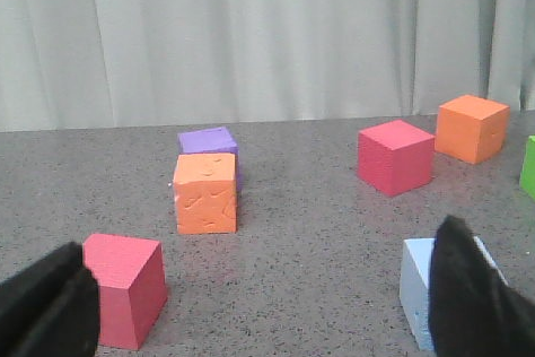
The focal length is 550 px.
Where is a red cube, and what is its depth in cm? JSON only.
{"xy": [394, 149], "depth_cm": 59.5}
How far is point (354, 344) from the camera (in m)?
0.429
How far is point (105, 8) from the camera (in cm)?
75.6
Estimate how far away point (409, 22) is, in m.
0.773
